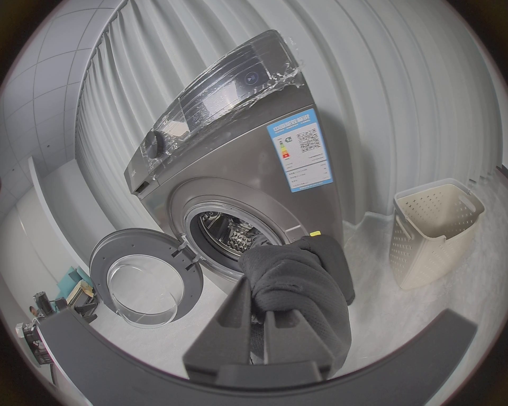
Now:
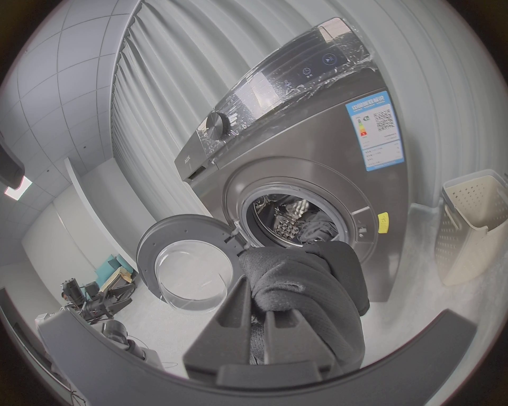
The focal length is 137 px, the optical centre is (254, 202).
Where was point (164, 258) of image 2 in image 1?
[114, 273]
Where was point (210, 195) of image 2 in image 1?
[157, 210]
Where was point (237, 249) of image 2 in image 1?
[186, 263]
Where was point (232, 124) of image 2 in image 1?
[167, 143]
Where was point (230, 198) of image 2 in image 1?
[174, 214]
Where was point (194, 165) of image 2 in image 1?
[139, 180]
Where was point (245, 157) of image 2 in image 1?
[180, 175]
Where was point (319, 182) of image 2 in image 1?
[249, 202]
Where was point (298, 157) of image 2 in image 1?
[226, 178]
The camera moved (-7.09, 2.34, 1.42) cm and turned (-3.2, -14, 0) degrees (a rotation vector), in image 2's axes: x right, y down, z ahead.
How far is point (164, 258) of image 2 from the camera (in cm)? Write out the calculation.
Same point in image 1: (114, 273)
Lens distortion: too large to triangulate
Estimated depth ≈ 40.1 cm
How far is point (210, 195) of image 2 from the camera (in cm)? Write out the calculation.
Same point in image 1: (157, 210)
Lens distortion: too large to triangulate
Estimated depth ≈ 45.5 cm
